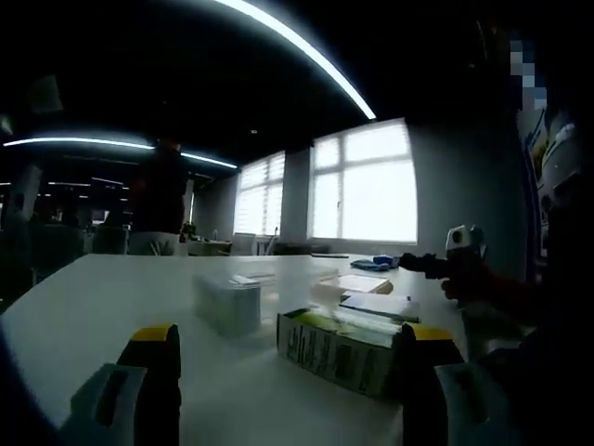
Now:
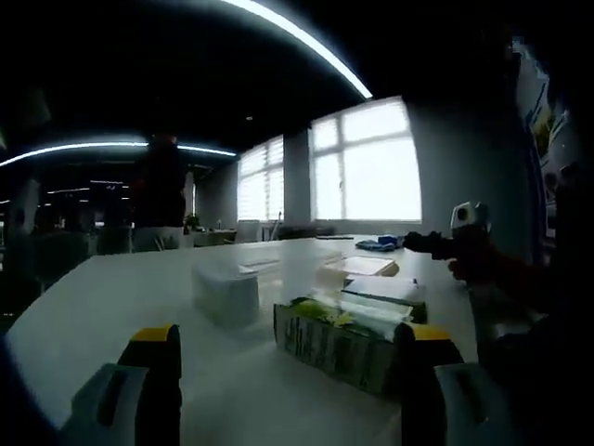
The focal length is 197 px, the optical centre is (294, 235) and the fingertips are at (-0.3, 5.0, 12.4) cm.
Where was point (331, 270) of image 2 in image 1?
[329, 286]
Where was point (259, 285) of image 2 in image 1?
[261, 296]
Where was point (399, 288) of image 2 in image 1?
[394, 304]
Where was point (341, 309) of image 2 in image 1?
[340, 320]
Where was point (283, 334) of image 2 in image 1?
[286, 343]
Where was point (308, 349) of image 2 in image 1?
[310, 357]
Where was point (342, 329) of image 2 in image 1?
[344, 337]
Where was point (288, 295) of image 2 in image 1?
[285, 307]
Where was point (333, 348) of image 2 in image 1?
[334, 356]
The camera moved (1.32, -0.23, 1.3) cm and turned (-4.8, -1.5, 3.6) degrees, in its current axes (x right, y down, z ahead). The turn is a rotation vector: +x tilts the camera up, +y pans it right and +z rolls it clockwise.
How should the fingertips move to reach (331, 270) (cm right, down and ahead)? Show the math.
Match in image 1: (329, 286)
Lens distortion: small
Corrected for the turn = (329, 286) rotated by (4.8, 1.5, -3.6) degrees = (336, 267)
Parallax in x = 336 - 331 = 5 px, too small to triangulate
Estimated depth ~ 34.9 cm
Right of the camera ~ 6.9 cm
Down from the camera ~ 6.4 cm
From the fingertips = (right, down, depth) - fingertips = (6.9, 6.4, 34.9) - (-0.3, 5.0, 12.4) = (7.2, 1.4, 22.5) cm
Would the fingertips close on that exact spot? no
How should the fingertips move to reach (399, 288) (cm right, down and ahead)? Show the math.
Match in image 1: (394, 304)
Lens distortion: too large to triangulate
Estimated depth ~ 26.8 cm
Right of the camera ~ 16.5 cm
Down from the camera ~ 8.3 cm
From the fingertips = (right, down, depth) - fingertips = (16.5, 8.3, 26.8) - (-0.3, 5.0, 12.4) = (16.8, 3.3, 14.4) cm
Would the fingertips close on that exact spot? no
